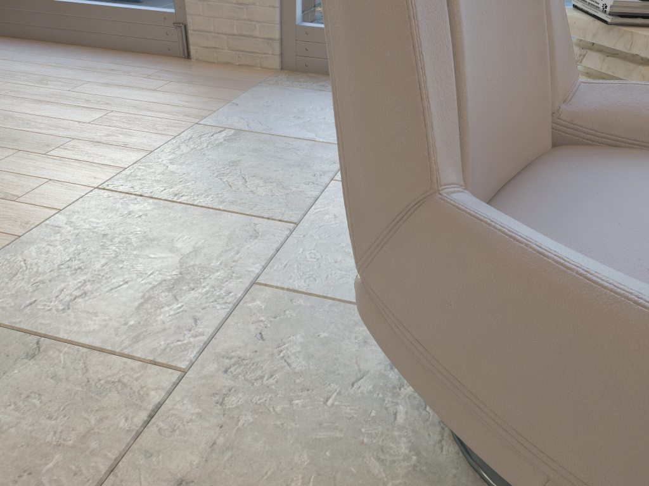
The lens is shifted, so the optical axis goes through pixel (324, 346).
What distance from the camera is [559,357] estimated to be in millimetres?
535

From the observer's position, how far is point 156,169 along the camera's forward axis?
194cm

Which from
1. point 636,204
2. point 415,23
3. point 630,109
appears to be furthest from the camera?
point 630,109

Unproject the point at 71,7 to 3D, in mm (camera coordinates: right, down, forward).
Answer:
(-1468, -1968, 3212)

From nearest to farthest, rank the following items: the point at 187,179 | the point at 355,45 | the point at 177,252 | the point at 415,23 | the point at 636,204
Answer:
the point at 415,23, the point at 355,45, the point at 636,204, the point at 177,252, the point at 187,179

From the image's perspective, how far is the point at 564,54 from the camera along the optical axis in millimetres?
1013

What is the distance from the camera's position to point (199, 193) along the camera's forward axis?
181cm

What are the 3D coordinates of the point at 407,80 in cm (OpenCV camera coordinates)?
(9, -30, 62)

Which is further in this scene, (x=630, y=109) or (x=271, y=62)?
(x=271, y=62)

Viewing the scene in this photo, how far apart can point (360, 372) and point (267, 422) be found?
9.3 inches

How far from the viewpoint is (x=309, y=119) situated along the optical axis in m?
2.43

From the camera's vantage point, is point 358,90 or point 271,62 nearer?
point 358,90

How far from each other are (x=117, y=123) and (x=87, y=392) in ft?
5.32

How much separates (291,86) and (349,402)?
226 cm

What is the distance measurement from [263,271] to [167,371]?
1.44ft

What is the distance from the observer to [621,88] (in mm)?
1049

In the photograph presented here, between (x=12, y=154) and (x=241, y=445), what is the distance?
1.65 meters

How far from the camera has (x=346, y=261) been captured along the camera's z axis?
4.95 ft

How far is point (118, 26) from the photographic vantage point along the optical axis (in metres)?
3.20

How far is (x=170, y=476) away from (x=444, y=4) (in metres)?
0.80

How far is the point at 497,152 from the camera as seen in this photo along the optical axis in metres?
0.89

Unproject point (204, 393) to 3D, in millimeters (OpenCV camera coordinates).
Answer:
(-239, 94, 1097)

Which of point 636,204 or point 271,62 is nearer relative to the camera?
point 636,204
